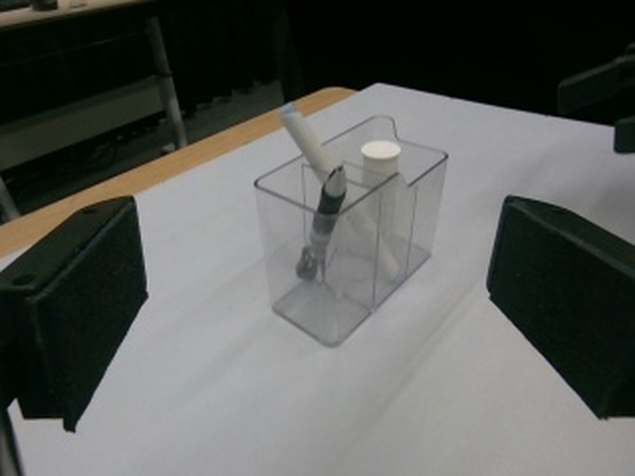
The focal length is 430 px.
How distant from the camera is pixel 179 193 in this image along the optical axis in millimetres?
445

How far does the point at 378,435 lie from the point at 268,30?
114.76 inches

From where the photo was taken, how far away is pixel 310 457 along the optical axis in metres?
0.223

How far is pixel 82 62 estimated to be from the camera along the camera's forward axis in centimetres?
190.8

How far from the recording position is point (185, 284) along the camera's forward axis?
33.2cm

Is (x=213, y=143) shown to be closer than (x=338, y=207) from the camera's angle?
No

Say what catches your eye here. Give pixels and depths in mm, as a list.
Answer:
- short white tube (381, 165): 298 mm
- dark pen (322, 213): 219 mm
- white pen (332, 183): 198 mm

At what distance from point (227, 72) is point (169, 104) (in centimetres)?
92.9

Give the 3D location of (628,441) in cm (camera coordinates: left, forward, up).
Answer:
(-15.6, 22.8, -10.2)

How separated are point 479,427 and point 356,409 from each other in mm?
65

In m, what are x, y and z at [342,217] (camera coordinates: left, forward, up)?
(-0.012, 0.221, 0.011)

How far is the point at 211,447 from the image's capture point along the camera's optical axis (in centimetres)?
22.8

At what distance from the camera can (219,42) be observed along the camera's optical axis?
251.3cm

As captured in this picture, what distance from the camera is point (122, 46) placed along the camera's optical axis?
2.046 m

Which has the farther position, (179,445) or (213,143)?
(213,143)

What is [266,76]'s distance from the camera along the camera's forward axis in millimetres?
2886

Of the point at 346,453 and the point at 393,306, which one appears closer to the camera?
the point at 346,453

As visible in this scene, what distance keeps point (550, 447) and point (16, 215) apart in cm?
184.6
